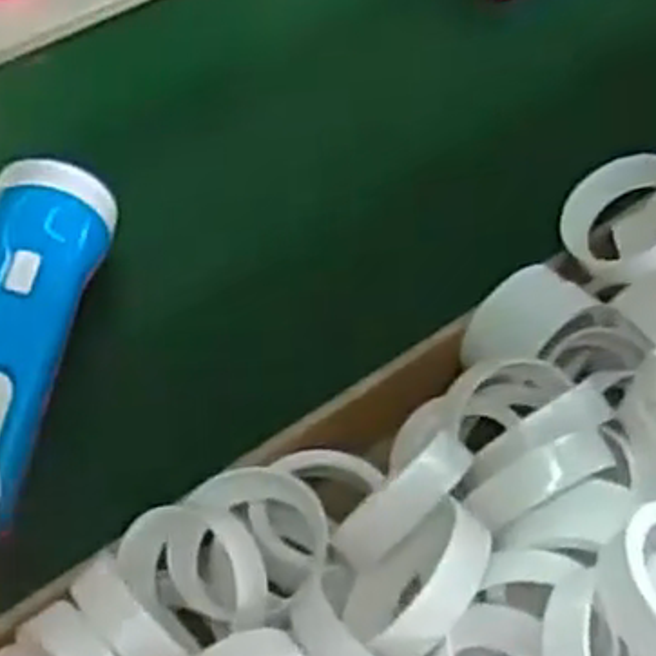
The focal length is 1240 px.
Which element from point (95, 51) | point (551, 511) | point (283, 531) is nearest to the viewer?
point (551, 511)

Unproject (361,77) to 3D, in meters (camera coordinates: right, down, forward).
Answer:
(0.020, -0.145, 0.721)

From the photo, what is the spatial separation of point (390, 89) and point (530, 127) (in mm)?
84

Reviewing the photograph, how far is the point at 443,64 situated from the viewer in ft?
2.357

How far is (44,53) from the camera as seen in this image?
2.265 feet

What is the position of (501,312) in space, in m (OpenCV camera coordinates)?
(0.068, -0.006, 0.484)

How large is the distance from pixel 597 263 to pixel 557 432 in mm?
116

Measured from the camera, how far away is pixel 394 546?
0.390 metres

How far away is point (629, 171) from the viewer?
0.497 metres

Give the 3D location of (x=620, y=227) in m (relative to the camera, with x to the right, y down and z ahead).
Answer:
(0.119, -0.041, 0.497)

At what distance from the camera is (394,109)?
28.41 inches

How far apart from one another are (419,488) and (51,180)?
24.9 cm

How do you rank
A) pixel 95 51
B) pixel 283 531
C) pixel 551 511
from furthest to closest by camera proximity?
pixel 95 51 > pixel 283 531 > pixel 551 511

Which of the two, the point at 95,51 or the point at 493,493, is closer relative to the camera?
the point at 493,493

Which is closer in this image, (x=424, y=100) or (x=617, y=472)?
(x=617, y=472)

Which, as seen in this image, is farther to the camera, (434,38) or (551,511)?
(434,38)

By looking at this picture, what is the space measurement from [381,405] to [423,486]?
0.290 feet

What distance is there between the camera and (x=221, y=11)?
2.358ft

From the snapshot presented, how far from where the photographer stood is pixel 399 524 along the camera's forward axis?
1.280ft

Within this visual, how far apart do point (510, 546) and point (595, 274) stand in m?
0.158

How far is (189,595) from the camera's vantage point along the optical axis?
414 millimetres

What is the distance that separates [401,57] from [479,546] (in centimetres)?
41.6

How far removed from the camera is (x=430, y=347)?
481 millimetres
